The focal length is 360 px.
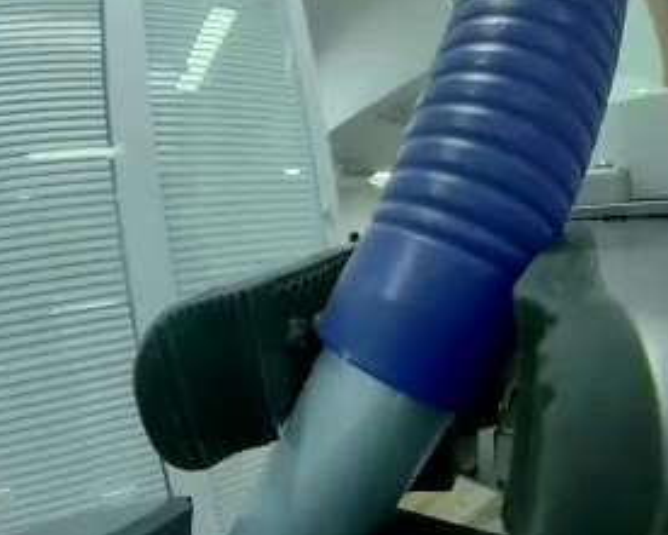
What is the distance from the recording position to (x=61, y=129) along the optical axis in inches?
23.12

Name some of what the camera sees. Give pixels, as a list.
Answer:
- grey shaft (294, 499)

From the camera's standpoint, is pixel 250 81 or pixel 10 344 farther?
pixel 250 81

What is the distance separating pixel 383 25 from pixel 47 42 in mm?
2467

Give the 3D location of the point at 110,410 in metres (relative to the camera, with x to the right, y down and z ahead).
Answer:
(-0.436, 0.279, 0.597)

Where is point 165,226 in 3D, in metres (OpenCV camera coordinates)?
(-0.343, -0.093, 0.706)

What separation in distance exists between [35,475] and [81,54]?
0.885 m

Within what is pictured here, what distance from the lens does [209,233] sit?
764 millimetres

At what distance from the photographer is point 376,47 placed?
101.43 inches

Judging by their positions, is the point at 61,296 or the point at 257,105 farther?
the point at 257,105

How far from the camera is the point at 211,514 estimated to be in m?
0.698

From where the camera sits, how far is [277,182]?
2.875ft

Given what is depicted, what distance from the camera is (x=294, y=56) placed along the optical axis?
937mm

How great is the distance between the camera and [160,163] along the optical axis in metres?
0.709

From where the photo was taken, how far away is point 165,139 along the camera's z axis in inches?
28.32

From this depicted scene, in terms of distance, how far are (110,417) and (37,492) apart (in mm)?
223

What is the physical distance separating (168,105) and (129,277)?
1.282ft

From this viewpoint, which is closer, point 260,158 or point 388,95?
point 260,158
